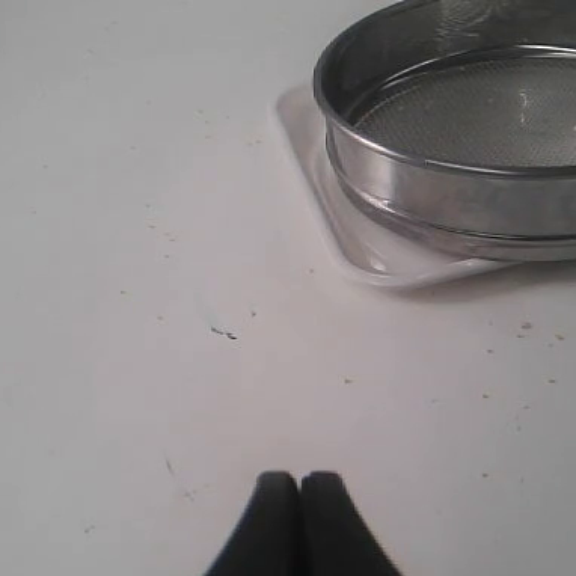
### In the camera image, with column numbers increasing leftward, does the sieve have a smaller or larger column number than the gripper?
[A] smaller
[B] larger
A

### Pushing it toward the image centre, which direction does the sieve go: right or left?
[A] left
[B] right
A

